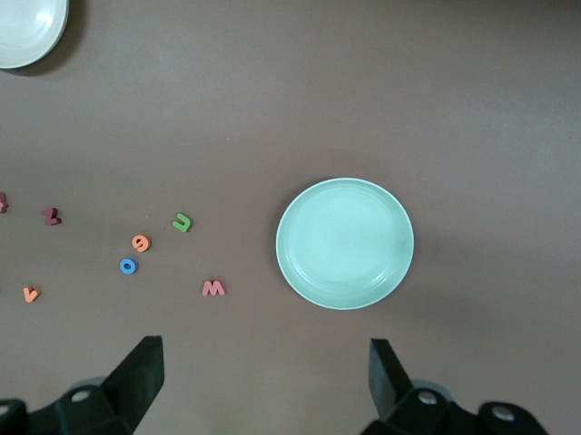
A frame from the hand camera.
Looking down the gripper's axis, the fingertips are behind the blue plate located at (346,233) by 360 mm.
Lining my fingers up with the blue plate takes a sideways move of 94 mm right.
